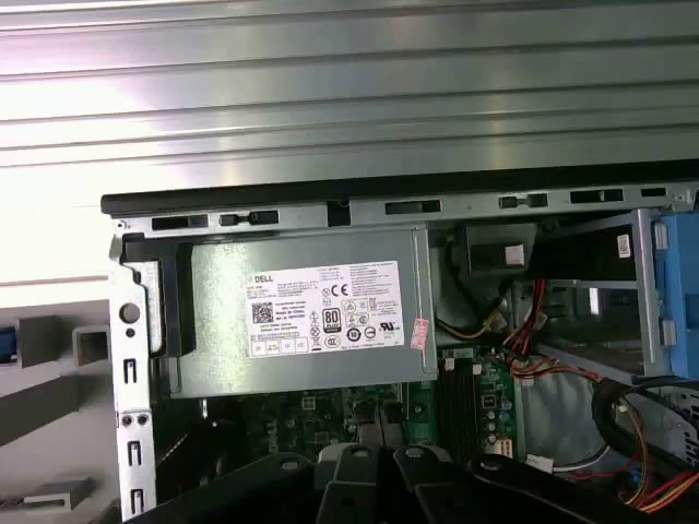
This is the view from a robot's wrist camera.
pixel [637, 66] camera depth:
38.6cm
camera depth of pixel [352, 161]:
37.9cm
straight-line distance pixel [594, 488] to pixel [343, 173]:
34.4cm
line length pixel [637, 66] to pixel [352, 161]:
27.3cm
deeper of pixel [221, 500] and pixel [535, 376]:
pixel [535, 376]
